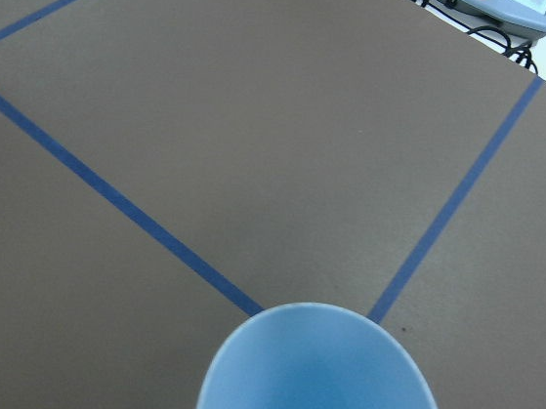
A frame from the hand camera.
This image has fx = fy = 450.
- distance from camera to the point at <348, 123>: 40.5 centimeters
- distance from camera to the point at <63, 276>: 29.4 centimeters
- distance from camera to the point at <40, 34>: 40.7 centimeters
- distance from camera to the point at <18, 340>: 26.9 centimeters
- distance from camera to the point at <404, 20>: 49.9 centimeters
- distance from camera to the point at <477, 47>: 49.3 centimeters
